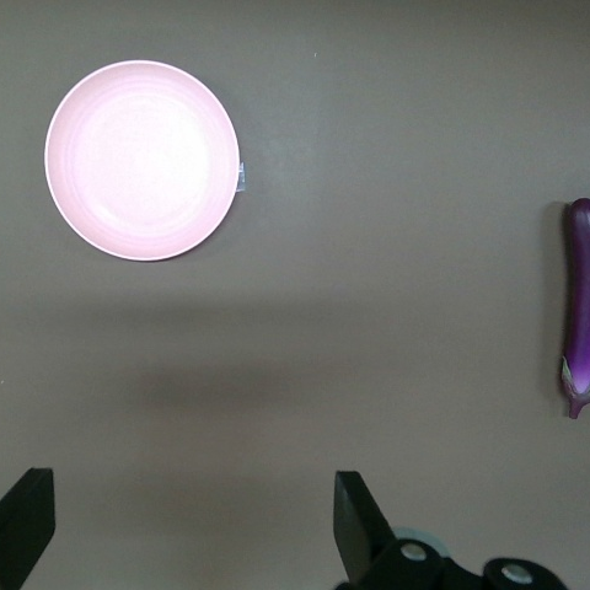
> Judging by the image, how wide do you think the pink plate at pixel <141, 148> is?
Just about 19.7 centimeters.
